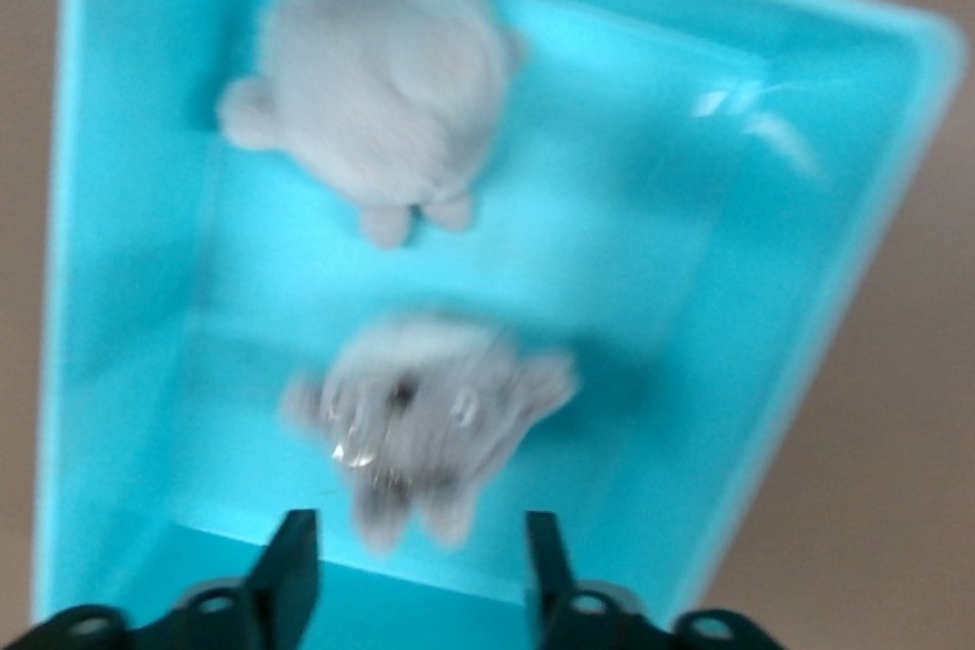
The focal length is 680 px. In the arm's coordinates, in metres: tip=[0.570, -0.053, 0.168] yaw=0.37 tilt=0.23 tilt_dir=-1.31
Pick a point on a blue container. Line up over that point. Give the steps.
Blue container: at (720, 119)
Spot straight below the gripper: (442, 374)
Gap right in the image ~ 0.120 m
Gap up in the image ~ 0.099 m
Image right, in the arm's axes = (cos(yaw), sin(yaw)) = (cos(0.37), sin(0.37)) = (0.932, 0.362)
Image up, in the arm's axes = (-sin(yaw), cos(yaw)) = (-0.362, 0.932)
Move = gap right * image right + gap up * image up = 0.120 * (0.932, 0.362) + 0.099 * (-0.362, 0.932) = (0.076, 0.136) m
New position = tip + move = (0.570, -0.053) + (0.076, 0.136) = (0.646, 0.083) m
Length of the move = sqrt(0.076**2 + 0.136**2) = 0.156 m
Lined up to begin with (within 0.02 m)? 0.156 >= 0.02, so no
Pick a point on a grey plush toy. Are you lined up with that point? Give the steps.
Grey plush toy: at (426, 404)
Spot straight below the gripper: (442, 374)
Gap right in the image ~ -0.007 m
Gap up in the image ~ -0.011 m
Image right, in the arm's axes = (cos(yaw), sin(yaw)) = (cos(0.37), sin(0.37)) = (0.932, 0.362)
Image up, in the arm's axes = (-sin(yaw), cos(yaw)) = (-0.362, 0.932)
Move = gap right * image right + gap up * image up = -0.007 * (0.932, 0.362) + (-0.011) * (-0.362, 0.932) = (-0.003, -0.013) m
New position = tip + move = (0.570, -0.053) + (-0.003, -0.013) = (0.567, -0.066) m
Length of the move = sqrt((-0.003)**2 + (-0.013)**2) = 0.013 m
Lined up (within 0.02 m)? 0.013 < 0.02, so yes
